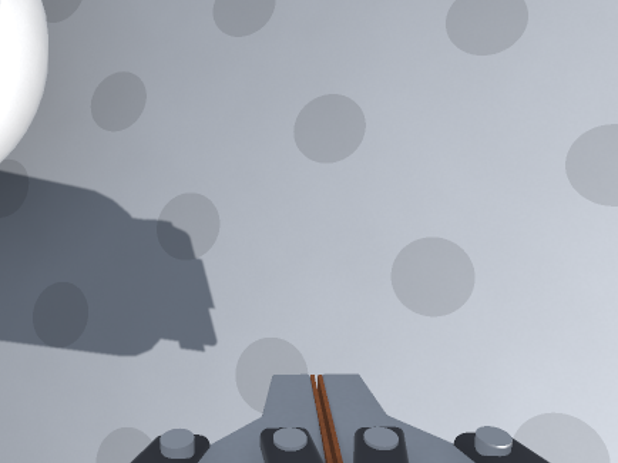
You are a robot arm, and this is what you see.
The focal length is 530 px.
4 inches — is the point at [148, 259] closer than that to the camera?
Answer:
Nope
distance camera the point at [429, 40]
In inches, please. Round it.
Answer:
Looks like 6 inches.
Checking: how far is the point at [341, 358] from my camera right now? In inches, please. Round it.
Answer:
It's 6 inches away.
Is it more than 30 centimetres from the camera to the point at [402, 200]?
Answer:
Nope
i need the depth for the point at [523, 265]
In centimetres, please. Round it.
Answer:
14 centimetres, roughly.
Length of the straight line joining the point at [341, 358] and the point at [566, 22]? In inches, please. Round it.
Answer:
I get 4 inches.
